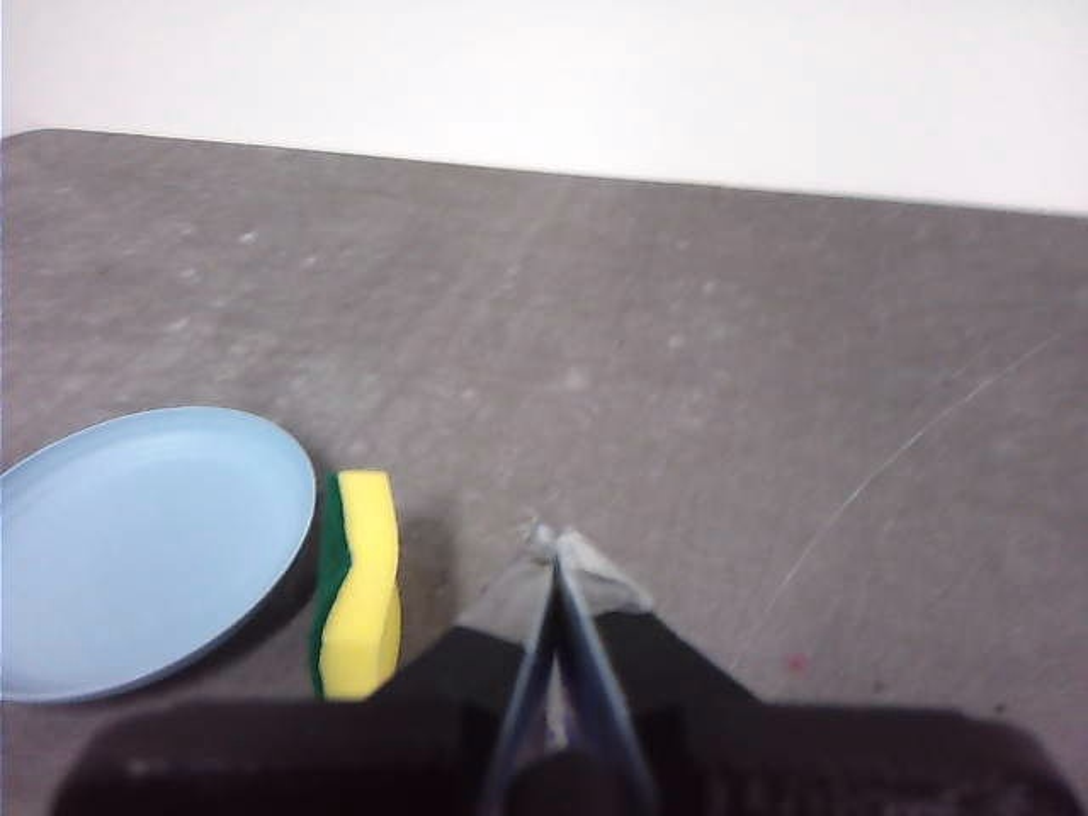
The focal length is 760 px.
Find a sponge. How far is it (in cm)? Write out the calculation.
Pixel: (359, 583)
Edges: (317, 584), (400, 584)
Span in pixels = 400 - 317 = 83 px
True span ≈ 3.6 cm
Depth = focal length * true span / span in pixels = 760 * 3.6 / 83 = 33.0 cm
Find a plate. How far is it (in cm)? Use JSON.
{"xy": [145, 544], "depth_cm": 43.1}
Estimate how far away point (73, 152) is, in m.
0.88
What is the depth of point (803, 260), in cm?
65.2
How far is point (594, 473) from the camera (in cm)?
46.6
